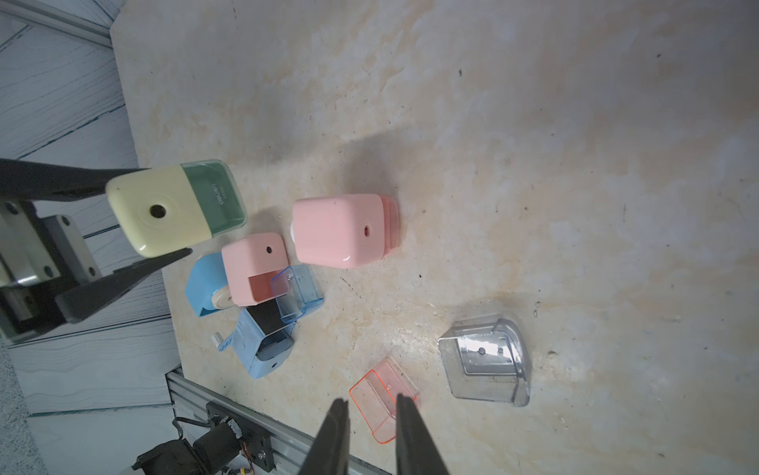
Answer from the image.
Which way must you shift to be aligned with the pencil sharpener at 178,205: left or right? left
Does the small pink sharpener at 346,230 lie left or right of the jaws? left
remaining TCP advance to the blue sharpener at 262,340? approximately 20.6 cm
Please report the left/right offset of the blue sharpener at 262,340 from the gripper. left: 15.2 cm
